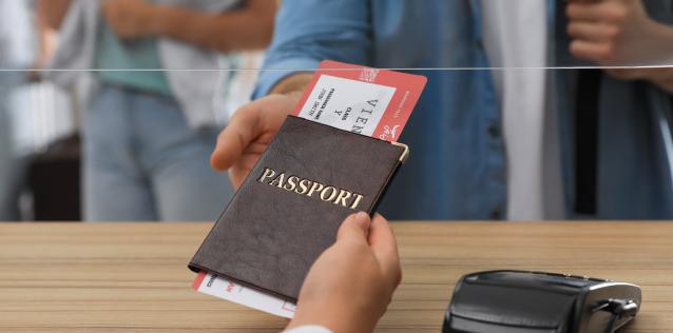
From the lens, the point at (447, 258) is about 41.3 inches away.
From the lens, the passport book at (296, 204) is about 35.5 inches away.
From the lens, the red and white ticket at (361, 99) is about 37.2 inches away.
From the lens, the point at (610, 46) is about 51.2 inches away.
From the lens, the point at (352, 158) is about 35.8 inches away.
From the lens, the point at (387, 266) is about 32.9 inches away.
